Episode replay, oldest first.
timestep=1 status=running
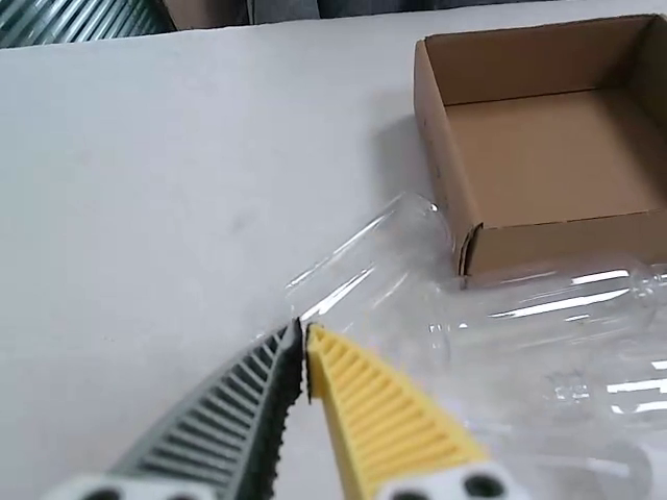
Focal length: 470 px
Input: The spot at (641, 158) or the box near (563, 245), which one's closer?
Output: the box near (563, 245)
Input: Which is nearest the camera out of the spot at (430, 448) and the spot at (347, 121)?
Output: the spot at (430, 448)
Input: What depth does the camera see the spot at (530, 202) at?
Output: 278 mm
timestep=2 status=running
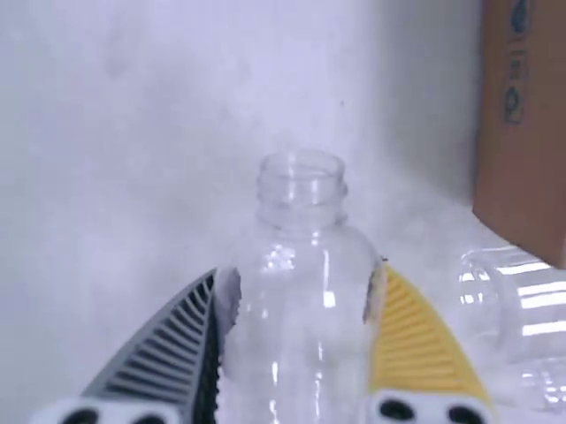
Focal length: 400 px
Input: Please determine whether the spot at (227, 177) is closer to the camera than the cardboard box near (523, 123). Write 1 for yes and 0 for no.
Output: 0
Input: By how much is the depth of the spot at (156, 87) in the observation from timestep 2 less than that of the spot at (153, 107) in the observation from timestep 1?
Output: 241 mm
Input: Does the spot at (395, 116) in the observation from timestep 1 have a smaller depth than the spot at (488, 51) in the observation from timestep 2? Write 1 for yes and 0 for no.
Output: 0
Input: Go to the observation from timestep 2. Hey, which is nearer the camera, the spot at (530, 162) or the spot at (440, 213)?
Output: the spot at (530, 162)
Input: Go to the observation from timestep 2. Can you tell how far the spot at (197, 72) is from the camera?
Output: 134 mm
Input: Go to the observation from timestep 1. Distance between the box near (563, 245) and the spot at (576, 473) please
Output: 99 mm
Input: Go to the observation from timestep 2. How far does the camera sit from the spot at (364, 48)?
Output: 130 mm
